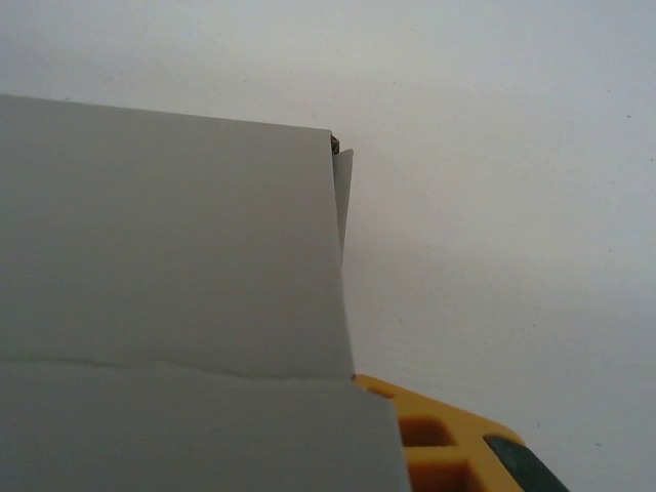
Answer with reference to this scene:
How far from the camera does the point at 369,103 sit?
18.1cm

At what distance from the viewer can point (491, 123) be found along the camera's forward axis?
0.186 meters

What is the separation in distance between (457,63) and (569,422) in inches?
6.50

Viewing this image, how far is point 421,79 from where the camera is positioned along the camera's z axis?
7.48 inches

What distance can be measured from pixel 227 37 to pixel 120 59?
1.87 inches

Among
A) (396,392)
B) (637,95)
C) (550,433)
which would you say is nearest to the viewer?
(396,392)

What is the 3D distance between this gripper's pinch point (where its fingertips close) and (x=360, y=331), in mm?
53

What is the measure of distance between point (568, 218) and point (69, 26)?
0.235 meters

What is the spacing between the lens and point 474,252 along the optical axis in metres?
0.162

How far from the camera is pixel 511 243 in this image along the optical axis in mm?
166

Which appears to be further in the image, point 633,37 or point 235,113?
point 633,37

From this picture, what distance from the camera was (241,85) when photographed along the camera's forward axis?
175 millimetres

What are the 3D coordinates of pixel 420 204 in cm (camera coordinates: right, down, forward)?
(3.8, -1.7, 16.7)

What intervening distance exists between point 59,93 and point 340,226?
0.127 metres

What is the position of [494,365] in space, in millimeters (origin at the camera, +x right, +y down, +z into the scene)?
(61, 44, 147)

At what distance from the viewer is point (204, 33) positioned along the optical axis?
0.183 m

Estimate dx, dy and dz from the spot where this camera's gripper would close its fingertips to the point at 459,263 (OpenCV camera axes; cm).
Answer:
(5.1, -2.8, 6.6)

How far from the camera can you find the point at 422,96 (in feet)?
0.612

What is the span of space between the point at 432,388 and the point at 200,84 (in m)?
0.155

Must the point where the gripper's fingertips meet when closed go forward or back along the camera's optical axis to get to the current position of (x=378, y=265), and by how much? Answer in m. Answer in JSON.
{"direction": "forward", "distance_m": 0.061}

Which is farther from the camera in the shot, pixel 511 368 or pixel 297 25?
pixel 297 25

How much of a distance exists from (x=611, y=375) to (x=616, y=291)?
35mm

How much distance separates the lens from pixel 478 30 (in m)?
0.207

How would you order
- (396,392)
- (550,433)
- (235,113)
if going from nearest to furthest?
1. (396,392)
2. (550,433)
3. (235,113)

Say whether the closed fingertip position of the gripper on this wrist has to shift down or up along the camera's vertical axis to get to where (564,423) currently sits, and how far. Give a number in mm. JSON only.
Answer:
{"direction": "down", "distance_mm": 29}

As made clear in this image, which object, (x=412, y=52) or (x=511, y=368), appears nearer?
(x=511, y=368)

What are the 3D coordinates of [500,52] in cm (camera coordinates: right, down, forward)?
(8.7, -9.9, 20.3)
